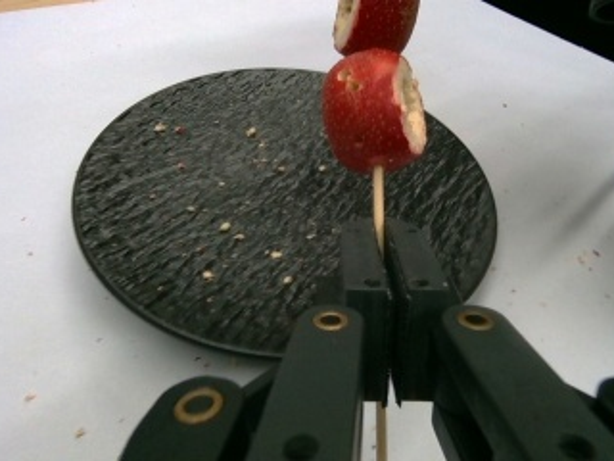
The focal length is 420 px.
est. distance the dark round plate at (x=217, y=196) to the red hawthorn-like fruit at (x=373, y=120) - 14 centimetres
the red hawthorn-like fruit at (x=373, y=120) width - 2 centimetres
